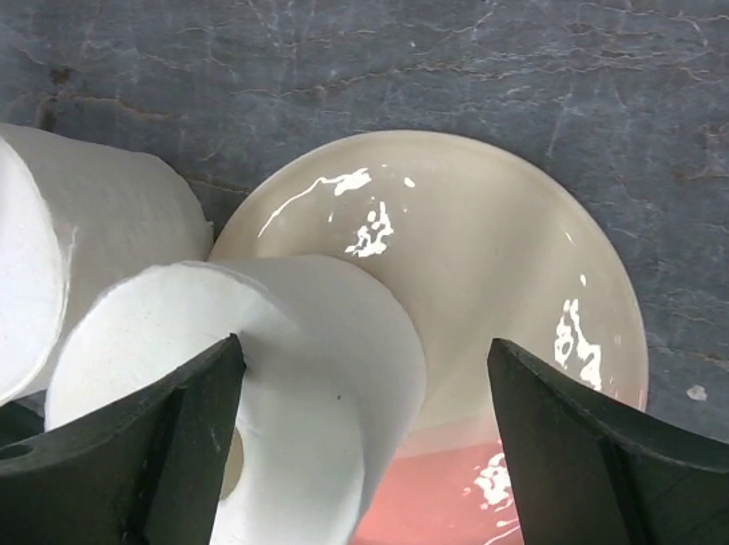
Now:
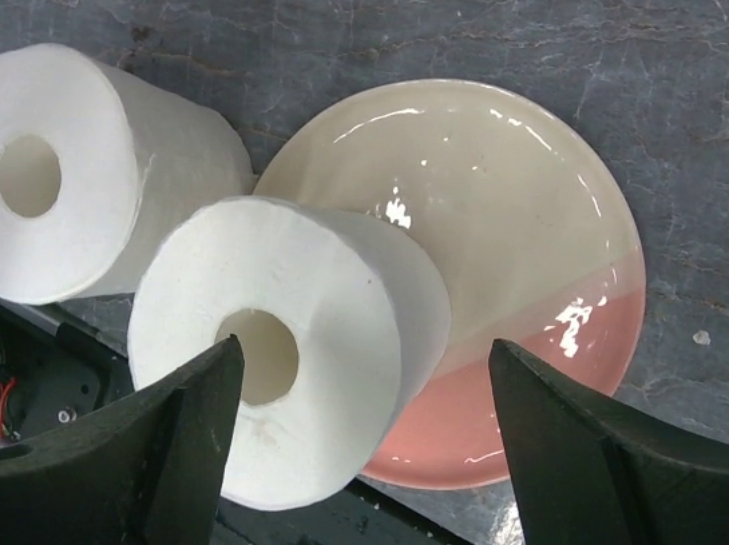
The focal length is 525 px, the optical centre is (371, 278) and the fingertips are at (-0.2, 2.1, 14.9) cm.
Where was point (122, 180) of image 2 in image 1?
[43, 264]
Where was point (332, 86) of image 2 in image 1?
[277, 129]
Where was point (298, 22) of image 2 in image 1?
[235, 58]
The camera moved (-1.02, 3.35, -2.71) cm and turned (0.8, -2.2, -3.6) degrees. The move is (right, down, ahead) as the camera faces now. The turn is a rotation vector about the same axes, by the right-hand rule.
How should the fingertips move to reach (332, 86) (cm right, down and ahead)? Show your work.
Match in image 1: (277, 129)
Lens distortion: small
Without the rotation = (277, 129) rotated by (-0.8, 2.2, 3.6) degrees = (307, 133)
Disparity in y = 133 - 86 = 47 px
Pixels from centre = 133 - 278 = -145 px
Depth = (focal length * move down - pixels from centre * move ahead) / disparity = (525 * 3.35 - (-145) * (-2.71)) / 47 = (1758.75 - 392.95) / 47 = 1365.8 / 47 = 29.1 cm
Right of the camera: about -2.2 cm
Down from the camera: about -10.8 cm
Offset = (right, down, depth) - fingertips = (-2.2, -10.8, 29.1) - (-0.2, 2.1, 14.9) = (-2.0, -12.9, 14.2) cm
Between the fingers? no
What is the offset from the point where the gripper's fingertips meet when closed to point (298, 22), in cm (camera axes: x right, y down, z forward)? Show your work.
Match in image 1: (235, 58)
Lens distortion: small
Without the rotation = (235, 58) rotated by (-0.8, 2.2, 3.6) degrees = (271, 61)
Disparity in y = 61 - 22 = 39 px
Pixels from centre = 61 - 278 = -217 px
Depth = (focal length * move down - pixels from centre * move ahead) / disparity = (525 * 3.35 - (-217) * (-2.71)) / 39 = (1758.75 - 588.07) / 39 = 1170.68 / 39 = 30.0 cm
Right of the camera: about -4.2 cm
Down from the camera: about -14.8 cm
Offset = (right, down, depth) - fingertips = (-4.2, -14.8, 30.0) - (-0.2, 2.1, 14.9) = (-4.0, -16.9, 15.1) cm
Between the fingers? no
